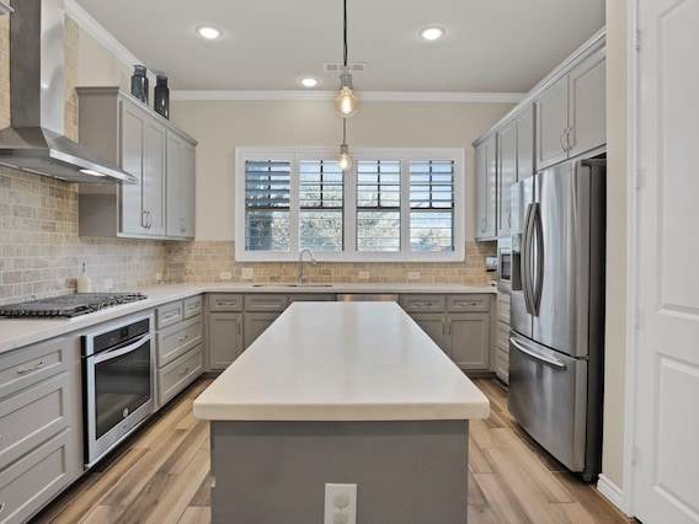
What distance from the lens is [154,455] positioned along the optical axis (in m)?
2.56

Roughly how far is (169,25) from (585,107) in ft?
9.80

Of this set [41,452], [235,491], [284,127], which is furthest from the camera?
[284,127]

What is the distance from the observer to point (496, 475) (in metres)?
2.37

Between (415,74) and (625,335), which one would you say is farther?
(415,74)

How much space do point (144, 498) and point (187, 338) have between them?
168cm

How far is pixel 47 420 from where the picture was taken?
1926mm

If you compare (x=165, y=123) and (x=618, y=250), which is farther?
(x=165, y=123)

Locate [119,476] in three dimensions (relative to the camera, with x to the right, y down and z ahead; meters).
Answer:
(-1.26, 1.18, 2.32)

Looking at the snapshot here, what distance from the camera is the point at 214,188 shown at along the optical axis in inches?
180

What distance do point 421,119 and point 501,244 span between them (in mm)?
1757

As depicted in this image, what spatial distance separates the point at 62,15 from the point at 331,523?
3073 mm

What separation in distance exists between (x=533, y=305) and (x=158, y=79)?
387cm

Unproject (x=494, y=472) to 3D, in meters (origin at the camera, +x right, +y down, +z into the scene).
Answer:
(0.81, 1.18, 2.39)

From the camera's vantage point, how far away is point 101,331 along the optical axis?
7.58ft

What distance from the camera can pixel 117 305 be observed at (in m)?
2.58

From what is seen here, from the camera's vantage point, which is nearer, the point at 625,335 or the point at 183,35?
the point at 625,335

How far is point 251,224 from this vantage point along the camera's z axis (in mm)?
4578

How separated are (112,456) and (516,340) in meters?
2.67

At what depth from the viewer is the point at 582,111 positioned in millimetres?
2661

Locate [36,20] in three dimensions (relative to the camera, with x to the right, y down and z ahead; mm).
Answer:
(-1758, -1356, 2357)

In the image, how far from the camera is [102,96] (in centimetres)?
299

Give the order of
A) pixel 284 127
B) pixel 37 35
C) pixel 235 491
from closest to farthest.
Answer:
pixel 235 491 < pixel 37 35 < pixel 284 127
